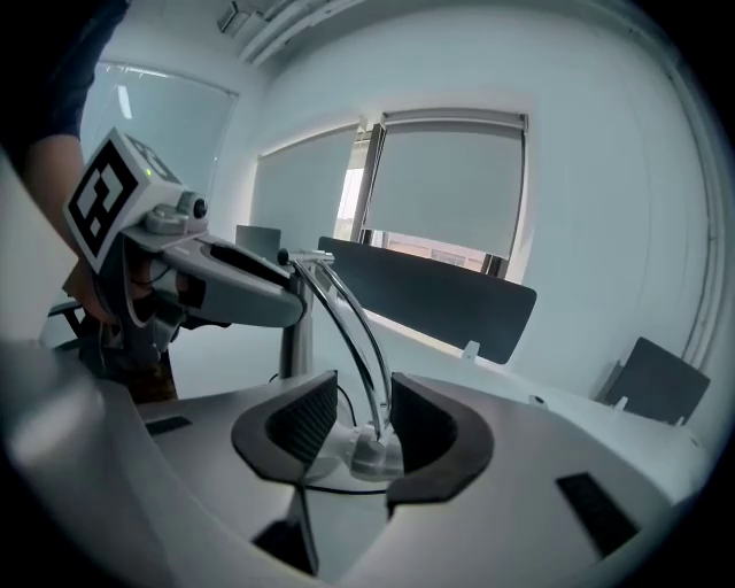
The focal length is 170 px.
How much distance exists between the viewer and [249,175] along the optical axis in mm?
1395

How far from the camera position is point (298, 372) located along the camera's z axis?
14.9 centimetres

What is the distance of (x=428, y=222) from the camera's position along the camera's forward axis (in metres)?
0.74

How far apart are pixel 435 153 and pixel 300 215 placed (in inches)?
35.00

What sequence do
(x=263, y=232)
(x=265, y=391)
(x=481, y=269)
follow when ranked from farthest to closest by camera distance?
(x=263, y=232) → (x=481, y=269) → (x=265, y=391)

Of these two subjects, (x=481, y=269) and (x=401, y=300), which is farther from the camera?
(x=481, y=269)

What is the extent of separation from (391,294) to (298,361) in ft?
1.57

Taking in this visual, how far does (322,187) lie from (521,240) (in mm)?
1058

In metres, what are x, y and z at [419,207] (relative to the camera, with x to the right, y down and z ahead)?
(0.248, -0.389, 0.745)

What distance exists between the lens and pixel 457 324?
0.49 meters

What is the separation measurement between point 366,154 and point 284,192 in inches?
27.59

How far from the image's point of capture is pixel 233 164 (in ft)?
4.04

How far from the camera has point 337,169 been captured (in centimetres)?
89.2

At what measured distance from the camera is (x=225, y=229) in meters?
1.41

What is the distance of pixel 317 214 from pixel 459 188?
0.79 m

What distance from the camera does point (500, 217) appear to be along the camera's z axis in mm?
583

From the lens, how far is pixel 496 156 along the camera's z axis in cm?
53.6

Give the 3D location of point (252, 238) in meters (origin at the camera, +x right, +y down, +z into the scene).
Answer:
(-0.836, -0.384, 1.111)

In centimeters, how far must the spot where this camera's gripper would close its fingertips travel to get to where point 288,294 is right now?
7.4

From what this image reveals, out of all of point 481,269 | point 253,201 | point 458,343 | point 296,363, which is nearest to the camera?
point 296,363

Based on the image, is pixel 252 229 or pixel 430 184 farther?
pixel 252 229

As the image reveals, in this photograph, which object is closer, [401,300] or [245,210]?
[401,300]

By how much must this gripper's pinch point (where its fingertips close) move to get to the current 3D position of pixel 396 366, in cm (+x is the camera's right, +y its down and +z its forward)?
(8.1, 13.4, 29.8)

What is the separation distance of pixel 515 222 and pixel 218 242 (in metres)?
0.89

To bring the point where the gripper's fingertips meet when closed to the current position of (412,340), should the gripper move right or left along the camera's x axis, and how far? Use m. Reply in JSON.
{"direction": "right", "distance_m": 0.161}

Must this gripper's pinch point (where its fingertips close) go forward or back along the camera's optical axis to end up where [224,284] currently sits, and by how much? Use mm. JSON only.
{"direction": "back", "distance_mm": 23}

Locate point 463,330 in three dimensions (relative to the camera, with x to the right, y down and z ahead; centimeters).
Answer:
(29.5, 12.0, 48.3)
